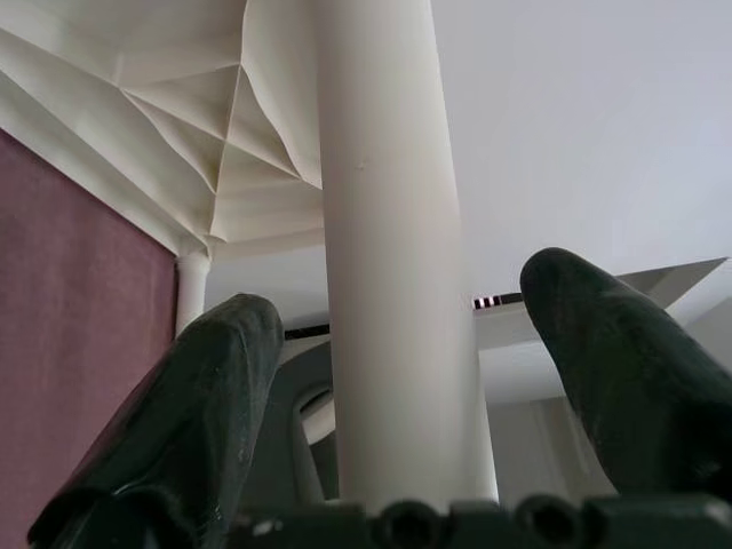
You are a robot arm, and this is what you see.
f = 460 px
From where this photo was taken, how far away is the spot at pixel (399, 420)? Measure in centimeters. 8.3 centimeters
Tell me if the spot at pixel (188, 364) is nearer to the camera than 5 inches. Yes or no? Yes
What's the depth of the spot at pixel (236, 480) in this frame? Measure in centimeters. 7.4 centimeters
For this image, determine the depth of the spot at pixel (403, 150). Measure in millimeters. 103 millimeters
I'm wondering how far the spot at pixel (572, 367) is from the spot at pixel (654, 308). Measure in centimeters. 1.6 centimeters
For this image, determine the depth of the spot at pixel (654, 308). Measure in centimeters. 7.4 centimeters
